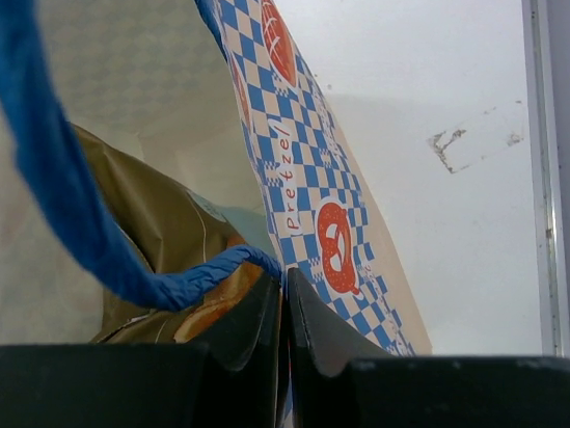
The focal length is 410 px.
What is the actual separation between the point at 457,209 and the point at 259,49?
1.025 ft

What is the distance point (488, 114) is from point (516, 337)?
22.8 cm

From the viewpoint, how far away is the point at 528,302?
1.321 feet

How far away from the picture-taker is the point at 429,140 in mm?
422

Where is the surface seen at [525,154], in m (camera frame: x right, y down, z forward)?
(0.249, -0.062, 0.420)

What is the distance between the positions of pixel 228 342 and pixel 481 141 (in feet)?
1.364

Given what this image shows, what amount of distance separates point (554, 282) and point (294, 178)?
15.08 inches

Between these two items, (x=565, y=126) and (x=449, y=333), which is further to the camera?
(x=565, y=126)

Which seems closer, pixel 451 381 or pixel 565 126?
pixel 451 381

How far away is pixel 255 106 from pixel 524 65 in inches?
15.72

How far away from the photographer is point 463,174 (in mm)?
418

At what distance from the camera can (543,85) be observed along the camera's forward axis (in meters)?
0.442

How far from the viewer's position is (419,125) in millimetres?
424

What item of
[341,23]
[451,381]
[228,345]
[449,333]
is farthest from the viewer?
[341,23]

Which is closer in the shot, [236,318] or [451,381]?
[451,381]

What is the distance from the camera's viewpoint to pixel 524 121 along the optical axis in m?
0.425

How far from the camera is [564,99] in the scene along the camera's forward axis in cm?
44.6

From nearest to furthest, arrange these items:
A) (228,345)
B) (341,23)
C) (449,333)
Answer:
(228,345)
(449,333)
(341,23)

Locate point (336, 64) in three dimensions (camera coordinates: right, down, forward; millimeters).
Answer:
(54, -156, 433)

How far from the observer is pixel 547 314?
1.334 ft

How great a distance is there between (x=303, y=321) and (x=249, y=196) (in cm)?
31.4

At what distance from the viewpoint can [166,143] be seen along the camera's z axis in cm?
39.9

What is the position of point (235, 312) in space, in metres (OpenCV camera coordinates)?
(-0.012, 0.024, 0.099)
